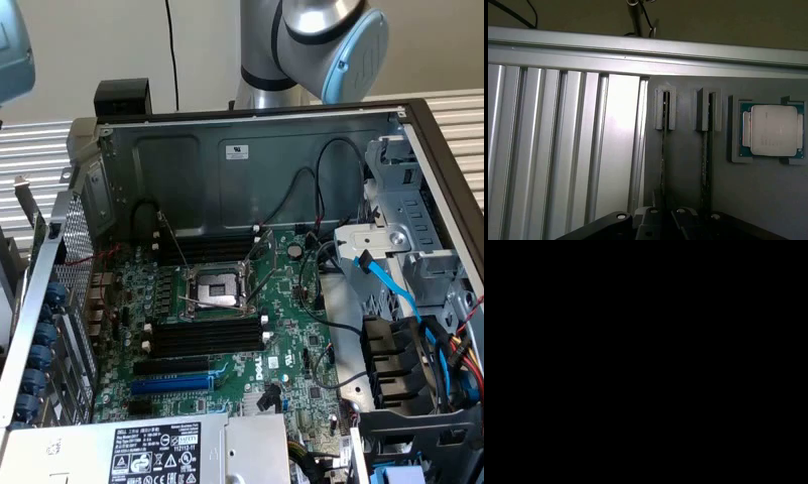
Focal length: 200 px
**Distance of the ram at column 663, row 149 from the lens? Reply in plain English.**
It's about 17.0 cm away.

**What's the distance between the spot at column 560, row 190 and the cpu at column 773, row 129? Reply in plain English.**
About 19.8 cm apart.

**What's the distance to the cpu at column 773, row 129 from the camera position? Reply in plain English.**
It's 16.1 cm away.

**Taking 30 cm as the threshold, is the spot at column 683, row 135 beyond it from the camera? Answer yes or no.**
No

**Is the distance from the camera to the spot at column 788, row 44 greater than the distance to the spot at column 657, row 117? Answer yes or no.**
Yes

**Need depth of the spot at column 556, row 62 from the camera. Reply in plain English.**
Its depth is about 19.0 cm.

**From the camera, how far is the spot at column 560, row 190? Reply in plain English.**
Around 18.7 cm.

**what is distance of the spot at column 746, row 215 to the camera
Reply in plain English.**
It's roughly 17.2 cm from the lens.

